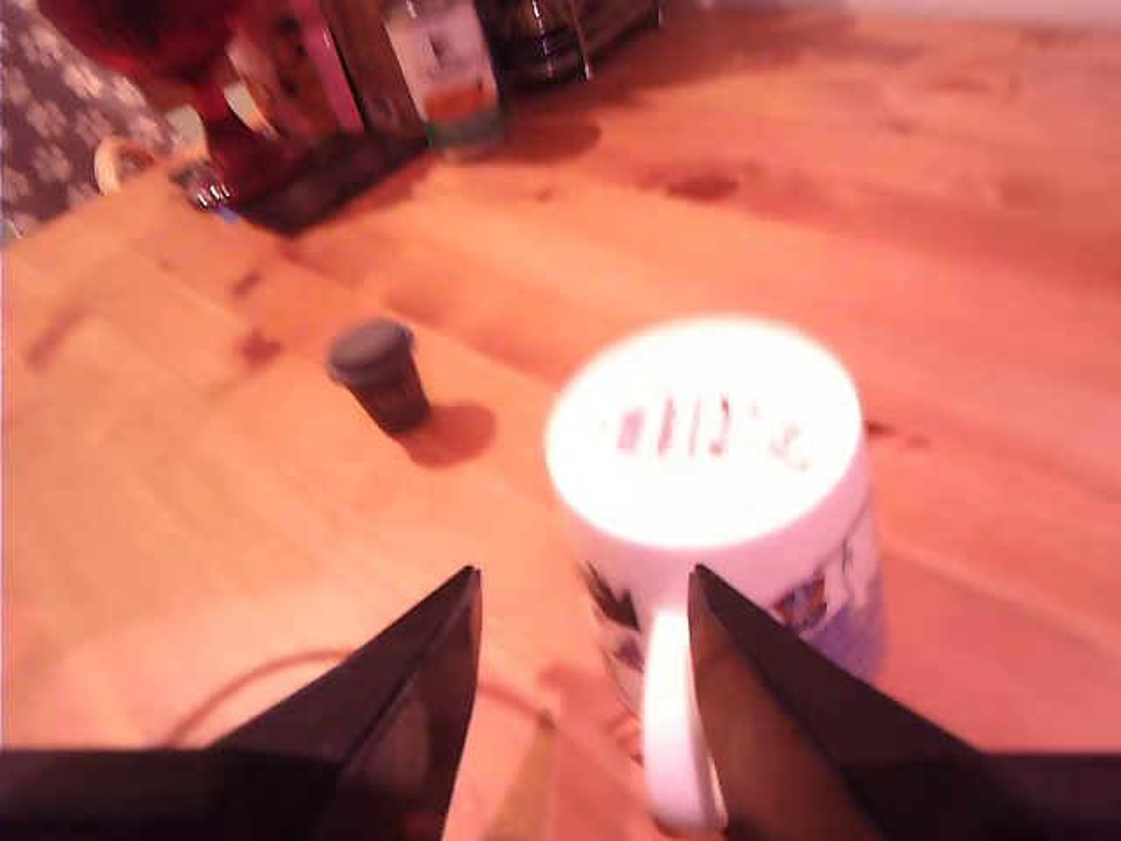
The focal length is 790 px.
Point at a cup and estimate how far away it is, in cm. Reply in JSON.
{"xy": [706, 442], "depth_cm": 17.3}
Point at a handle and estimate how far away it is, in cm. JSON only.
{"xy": [687, 801], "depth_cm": 14.2}
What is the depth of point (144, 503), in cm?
34.1
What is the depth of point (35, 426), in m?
0.408
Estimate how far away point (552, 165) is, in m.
0.478
